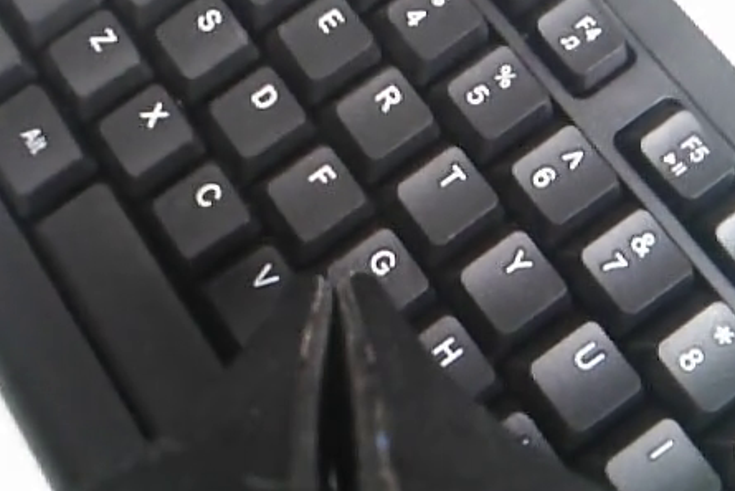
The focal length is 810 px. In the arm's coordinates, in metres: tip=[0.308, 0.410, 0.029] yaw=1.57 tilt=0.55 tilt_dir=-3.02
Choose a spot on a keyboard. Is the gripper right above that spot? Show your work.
Keyboard: pixel (197, 45)
Going straight down, the gripper lands at: (338, 366)
Gap right in the image ≈ -0.028 m
Gap up in the image ≈ 0.059 m
Image right, in the arm's axes = (cos(yaw), sin(yaw)) = (cos(1.57), sin(1.57)) = (0.001, 1.000)
Image up, in the arm's axes = (-sin(yaw), cos(yaw)) = (-1.000, 0.001)
Move = gap right × image right + gap up × image up = -0.028 × (0.001, 1.000) + 0.059 × (-1.000, 0.001) = (-0.059, -0.028) m
New position = tip + move = (0.308, 0.410) + (-0.059, -0.028) = (0.249, 0.382) m
Length of the move = √((-0.059)² + (-0.028)²) = 0.065 m
Lined up (within 0.02 m)? 0.065 ≥ 0.02, so no
